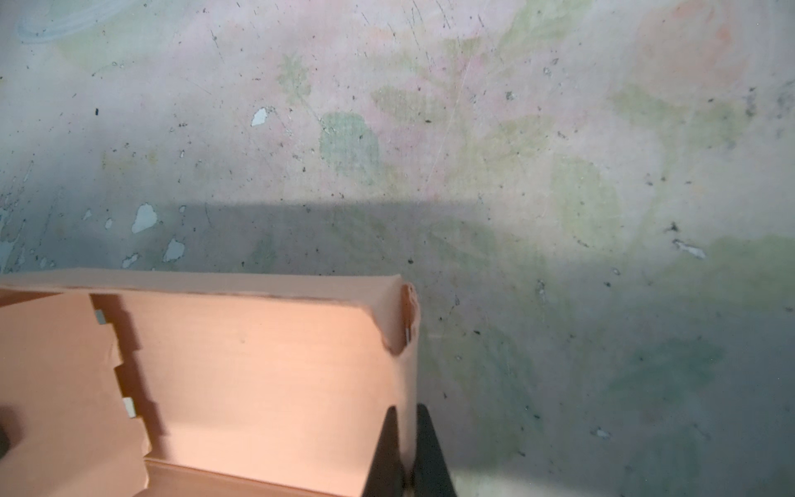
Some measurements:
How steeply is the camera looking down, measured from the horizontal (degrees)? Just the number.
72
